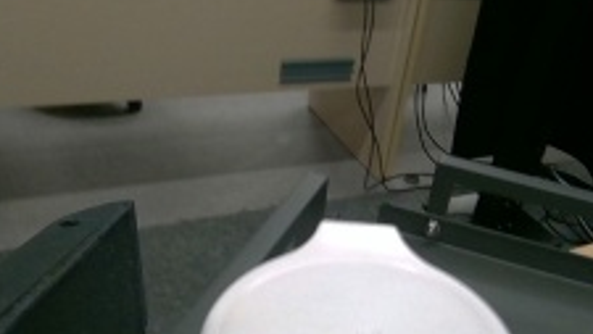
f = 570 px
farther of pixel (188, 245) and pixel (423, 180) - Pixel (423, 180)
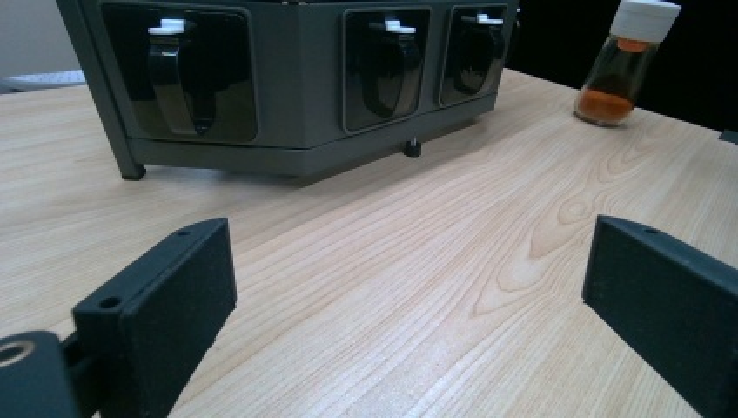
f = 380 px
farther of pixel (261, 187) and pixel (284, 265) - Pixel (261, 187)
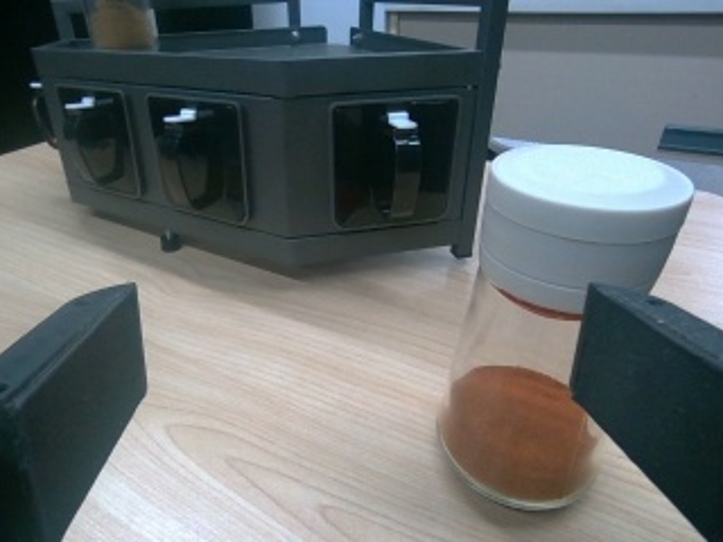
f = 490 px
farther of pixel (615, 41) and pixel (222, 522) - Pixel (615, 41)
